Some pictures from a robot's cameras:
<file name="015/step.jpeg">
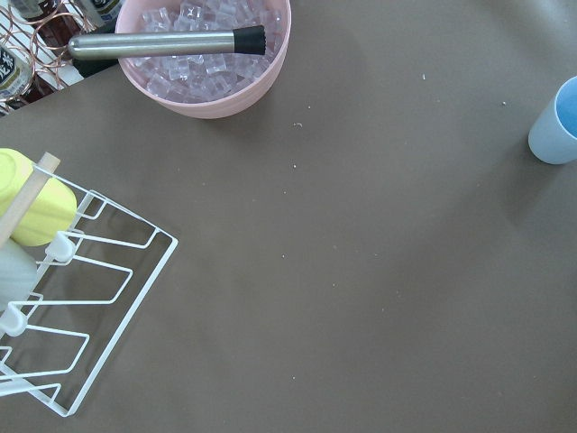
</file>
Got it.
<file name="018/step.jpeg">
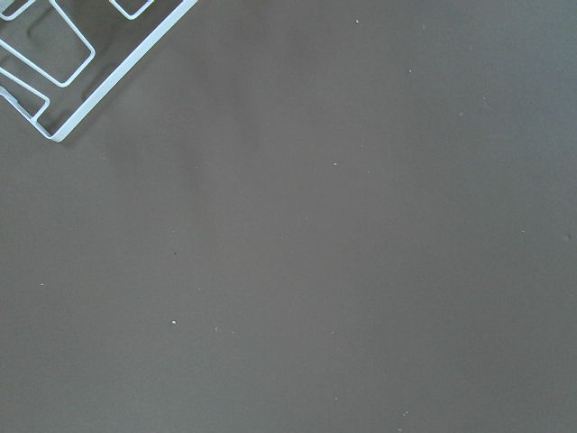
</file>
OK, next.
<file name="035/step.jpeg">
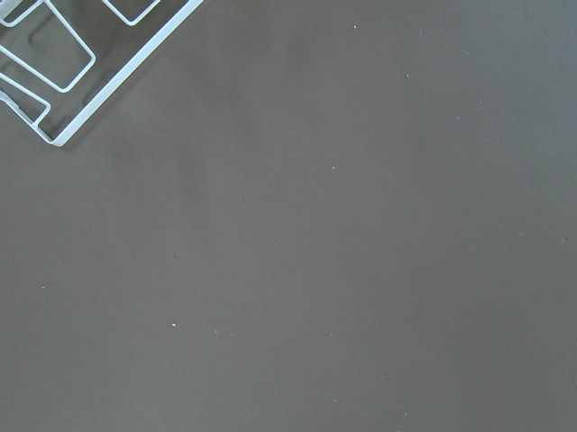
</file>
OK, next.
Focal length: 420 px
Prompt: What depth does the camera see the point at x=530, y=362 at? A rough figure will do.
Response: 368 mm

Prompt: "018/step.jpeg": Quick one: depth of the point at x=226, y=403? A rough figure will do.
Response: 369 mm

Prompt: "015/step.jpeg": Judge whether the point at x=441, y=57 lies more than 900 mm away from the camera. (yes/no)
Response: no

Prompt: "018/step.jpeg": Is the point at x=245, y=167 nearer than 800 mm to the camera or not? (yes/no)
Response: yes

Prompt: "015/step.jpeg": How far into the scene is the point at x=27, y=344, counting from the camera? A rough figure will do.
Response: 492 mm

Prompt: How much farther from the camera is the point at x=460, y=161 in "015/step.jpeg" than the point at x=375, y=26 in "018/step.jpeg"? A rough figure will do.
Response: 113 mm

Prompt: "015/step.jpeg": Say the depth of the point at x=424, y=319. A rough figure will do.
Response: 457 mm

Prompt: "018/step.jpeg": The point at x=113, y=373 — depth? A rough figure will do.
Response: 372 mm

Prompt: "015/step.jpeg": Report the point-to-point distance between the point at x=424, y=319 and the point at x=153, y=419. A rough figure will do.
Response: 316 mm

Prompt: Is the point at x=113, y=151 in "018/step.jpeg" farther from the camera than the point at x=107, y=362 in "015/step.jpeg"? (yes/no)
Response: no

